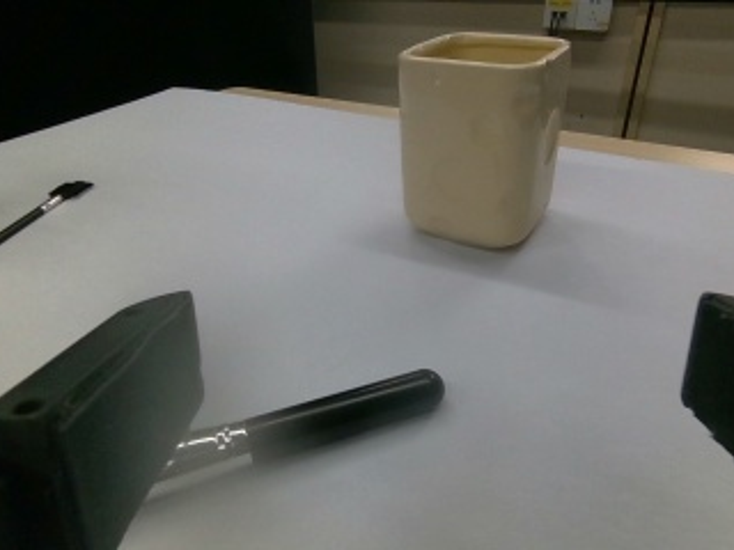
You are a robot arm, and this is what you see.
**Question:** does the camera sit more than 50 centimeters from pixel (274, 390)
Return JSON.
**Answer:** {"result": false}

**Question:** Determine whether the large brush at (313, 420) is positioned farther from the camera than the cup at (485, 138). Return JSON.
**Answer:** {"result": false}

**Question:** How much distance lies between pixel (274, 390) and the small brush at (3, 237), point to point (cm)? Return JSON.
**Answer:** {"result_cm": 26.5}

